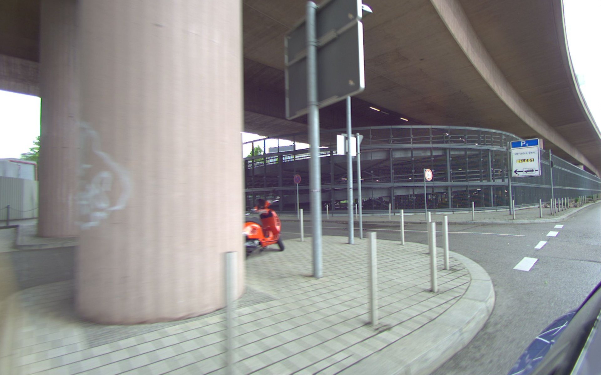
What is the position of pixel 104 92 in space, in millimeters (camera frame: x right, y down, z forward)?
(-2043, -942, 3303)

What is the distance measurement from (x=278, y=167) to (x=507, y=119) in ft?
81.5

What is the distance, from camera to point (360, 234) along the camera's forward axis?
11149 mm

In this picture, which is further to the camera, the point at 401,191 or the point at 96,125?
the point at 401,191

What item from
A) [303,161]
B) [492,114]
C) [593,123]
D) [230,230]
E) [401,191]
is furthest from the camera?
[593,123]

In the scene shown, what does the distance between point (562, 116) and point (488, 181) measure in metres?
28.9

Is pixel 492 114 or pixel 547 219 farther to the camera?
pixel 492 114

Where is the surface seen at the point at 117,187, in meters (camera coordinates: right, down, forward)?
(-1.86, 0.03, 3.22)

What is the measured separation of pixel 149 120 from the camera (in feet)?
10.7

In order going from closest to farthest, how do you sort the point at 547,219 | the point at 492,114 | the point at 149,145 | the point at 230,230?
the point at 149,145
the point at 230,230
the point at 547,219
the point at 492,114

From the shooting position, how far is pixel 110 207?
323 cm

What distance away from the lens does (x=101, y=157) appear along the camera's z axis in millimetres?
3293

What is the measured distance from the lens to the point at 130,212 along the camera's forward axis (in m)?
3.21

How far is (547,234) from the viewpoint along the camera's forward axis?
10.3m

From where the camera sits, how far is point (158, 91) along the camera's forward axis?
331 centimetres

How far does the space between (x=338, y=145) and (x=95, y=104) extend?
19.5 ft

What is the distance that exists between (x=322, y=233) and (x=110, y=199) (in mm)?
9434

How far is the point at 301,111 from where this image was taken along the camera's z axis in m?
5.58

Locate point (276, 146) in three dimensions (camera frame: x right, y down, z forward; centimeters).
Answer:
(-154, -277, 2404)

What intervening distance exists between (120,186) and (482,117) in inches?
1372

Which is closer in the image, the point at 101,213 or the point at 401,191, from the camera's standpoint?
the point at 101,213

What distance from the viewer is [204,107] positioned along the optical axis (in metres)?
3.53

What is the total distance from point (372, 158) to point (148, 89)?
64.1ft
